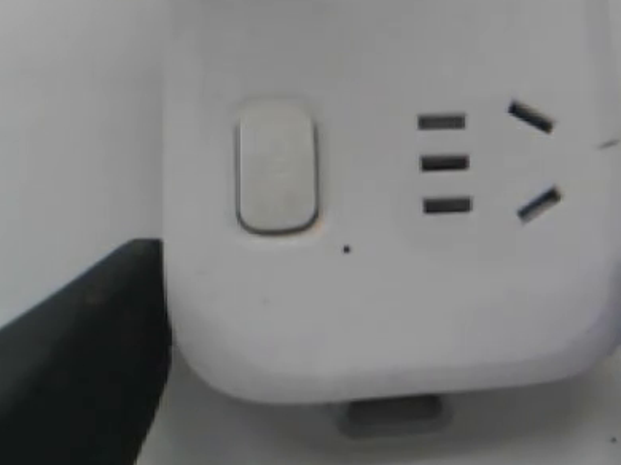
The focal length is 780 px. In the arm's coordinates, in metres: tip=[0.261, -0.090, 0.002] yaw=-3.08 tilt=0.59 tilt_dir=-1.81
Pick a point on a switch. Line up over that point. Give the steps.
Switch: pixel (276, 142)
Where the gripper would land: (409, 328)
Offset right in the image ≈ -0.021 m
Offset up in the image ≈ 0.026 m
Image right, in the arm's axes = (cos(yaw), sin(yaw)) = (cos(-3.08), sin(-3.08)) = (-0.998, -0.062)
Image up, in the arm's axes = (-sin(yaw), cos(yaw)) = (0.062, -0.998)
Move = offset right × image right + offset up × image up = -0.021 × (-0.998, -0.062) + 0.026 × (0.062, -0.998) = (0.023, -0.025) m
Goal = tip + move = (0.261, -0.090) + (0.023, -0.025) = (0.284, -0.115) m
Distance to move = √(0.023² + (-0.025)²) = 0.034 m
Already lined up (within 0.02 m)? 0.034 ≥ 0.02, so no
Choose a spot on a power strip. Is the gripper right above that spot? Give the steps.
Power strip: pixel (398, 217)
Where the gripper would land: (409, 328)
Offset right in the image ≈ -0.004 m
Offset up in the image ≈ 0.015 m
Image right, in the arm's axes = (cos(yaw), sin(yaw)) = (cos(-3.08), sin(-3.08)) = (-0.998, -0.062)
Image up, in the arm's axes = (-sin(yaw), cos(yaw)) = (0.062, -0.998)
Move = offset right × image right + offset up × image up = -0.004 × (-0.998, -0.062) + 0.015 × (0.062, -0.998) = (0.005, -0.015) m
Goal = tip + move = (0.261, -0.090) + (0.005, -0.015) = (0.266, -0.105) m
Distance to move = √(0.005² + (-0.015)²) = 0.016 m
Lined up (within 0.02 m)? 0.016 < 0.02, so yes
